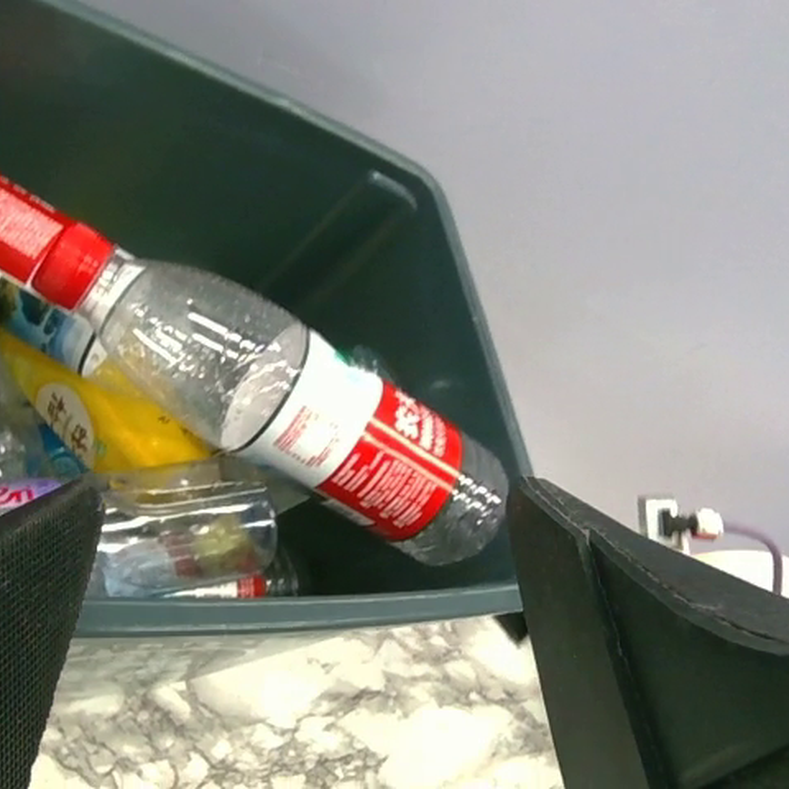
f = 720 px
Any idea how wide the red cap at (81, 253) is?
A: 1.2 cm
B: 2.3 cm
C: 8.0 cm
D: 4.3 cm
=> B: 2.3 cm
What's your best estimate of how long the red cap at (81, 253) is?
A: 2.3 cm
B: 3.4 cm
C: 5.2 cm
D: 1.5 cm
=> B: 3.4 cm
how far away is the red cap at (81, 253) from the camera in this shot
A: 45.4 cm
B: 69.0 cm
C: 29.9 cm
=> C: 29.9 cm
